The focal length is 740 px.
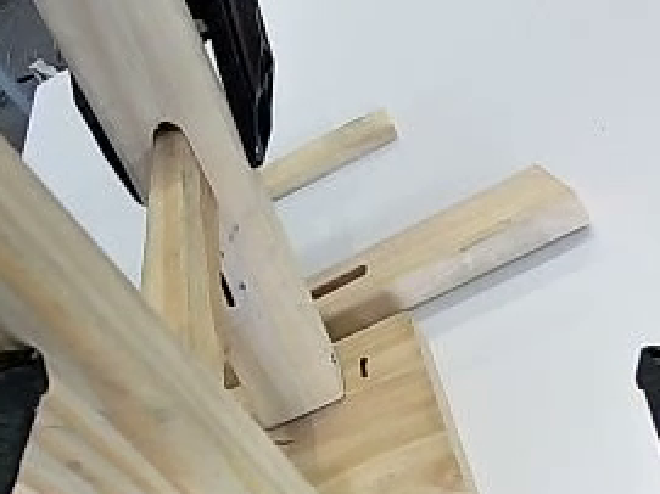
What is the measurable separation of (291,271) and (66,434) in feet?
0.492

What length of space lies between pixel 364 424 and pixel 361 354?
3.6 cm

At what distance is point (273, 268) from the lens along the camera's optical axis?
25.4 centimetres

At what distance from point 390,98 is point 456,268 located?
190 millimetres

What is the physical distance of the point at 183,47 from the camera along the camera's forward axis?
22.3 cm

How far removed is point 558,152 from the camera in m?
0.352

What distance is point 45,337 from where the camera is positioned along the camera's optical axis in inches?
4.00

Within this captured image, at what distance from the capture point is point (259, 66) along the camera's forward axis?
10.87 inches

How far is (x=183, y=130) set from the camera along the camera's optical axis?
0.232 m

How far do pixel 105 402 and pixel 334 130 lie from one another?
0.340 m

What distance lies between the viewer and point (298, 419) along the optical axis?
281mm

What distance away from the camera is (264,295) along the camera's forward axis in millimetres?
255

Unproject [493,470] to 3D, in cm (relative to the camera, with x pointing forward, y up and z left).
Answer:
(23.9, -7.4, -5.4)

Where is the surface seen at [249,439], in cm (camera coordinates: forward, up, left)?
(15.5, -4.1, 1.7)

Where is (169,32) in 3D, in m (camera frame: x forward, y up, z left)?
(0.219, 0.061, 0.046)

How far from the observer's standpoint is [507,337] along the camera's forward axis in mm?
278
